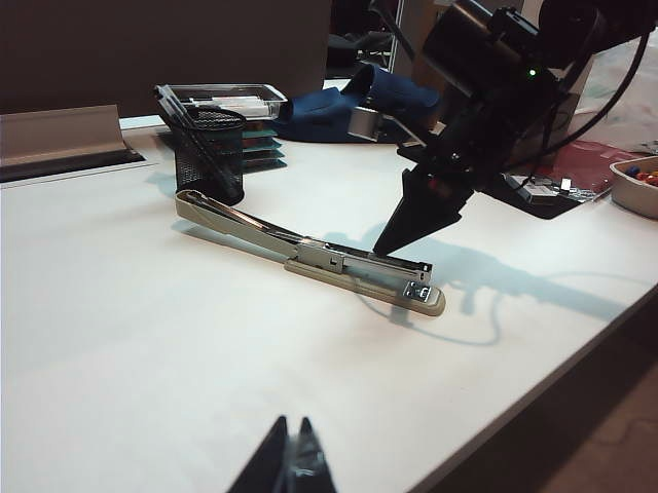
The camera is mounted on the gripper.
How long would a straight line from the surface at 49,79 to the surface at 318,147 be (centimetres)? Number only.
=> 39.6
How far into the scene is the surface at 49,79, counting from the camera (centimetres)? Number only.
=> 64.9
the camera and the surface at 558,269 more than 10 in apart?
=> Yes
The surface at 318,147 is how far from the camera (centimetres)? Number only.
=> 78.5
